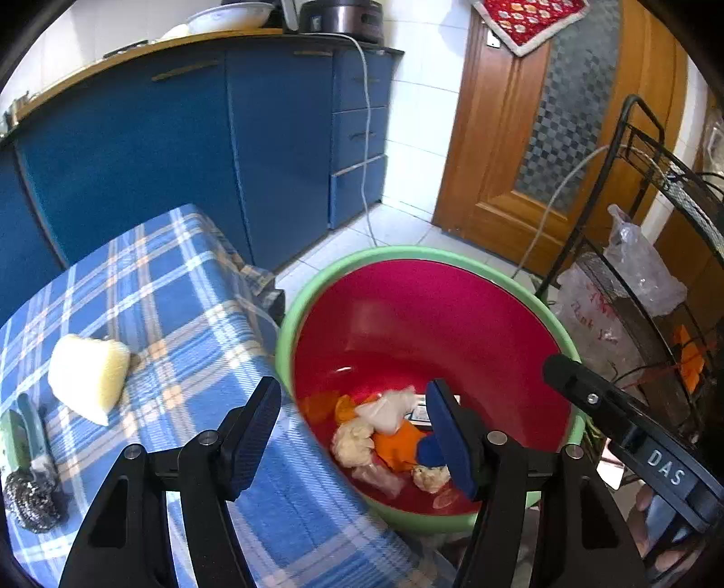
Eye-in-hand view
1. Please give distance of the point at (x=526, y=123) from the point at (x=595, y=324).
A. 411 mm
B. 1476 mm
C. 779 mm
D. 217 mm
C
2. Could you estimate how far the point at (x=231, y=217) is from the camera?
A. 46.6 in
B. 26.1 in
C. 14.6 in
B
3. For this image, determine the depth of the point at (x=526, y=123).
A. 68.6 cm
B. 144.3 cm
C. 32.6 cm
A
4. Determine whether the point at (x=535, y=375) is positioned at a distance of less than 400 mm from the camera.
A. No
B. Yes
B
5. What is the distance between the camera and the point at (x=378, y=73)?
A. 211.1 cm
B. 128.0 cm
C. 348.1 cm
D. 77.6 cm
D
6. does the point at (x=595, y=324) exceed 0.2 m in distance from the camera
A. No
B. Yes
B
